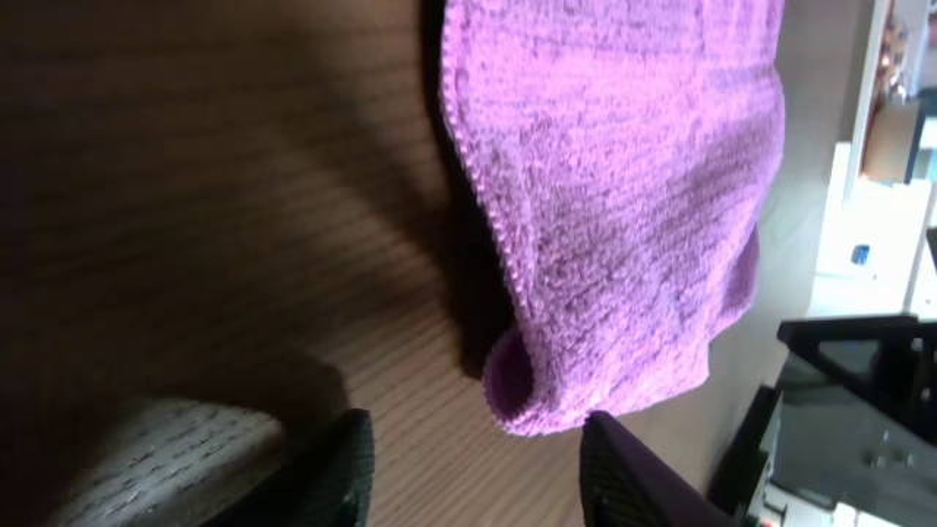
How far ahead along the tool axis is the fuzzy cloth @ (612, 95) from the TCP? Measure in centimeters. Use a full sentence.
Along the gripper's pointing direction, the fuzzy cloth @ (612, 95) lies ahead of the fingertips by 9.0 cm.
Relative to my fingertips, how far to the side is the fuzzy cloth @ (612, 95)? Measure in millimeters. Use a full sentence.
Lining my fingers up with the fuzzy cloth @ (612, 95) takes a sideways move of 46 mm to the right.
